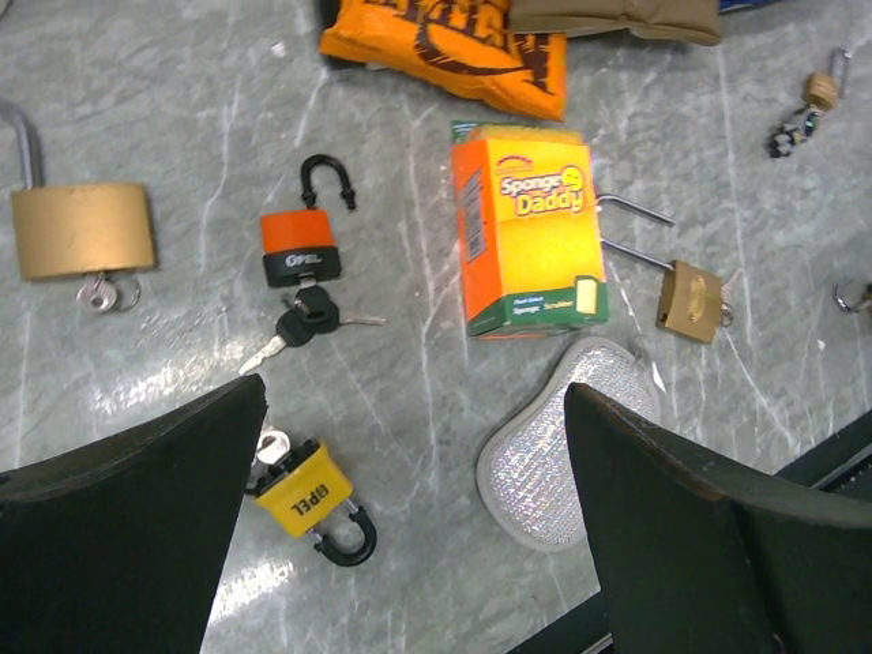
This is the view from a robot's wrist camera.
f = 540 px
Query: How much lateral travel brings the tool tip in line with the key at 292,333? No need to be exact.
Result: For the key at 292,333: 8 centimeters to the left.
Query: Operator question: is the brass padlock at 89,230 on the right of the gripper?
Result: No.
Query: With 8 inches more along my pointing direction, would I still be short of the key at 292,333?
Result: No.
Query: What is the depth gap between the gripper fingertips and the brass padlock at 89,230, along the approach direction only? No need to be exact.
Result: Approx. 15 centimeters.
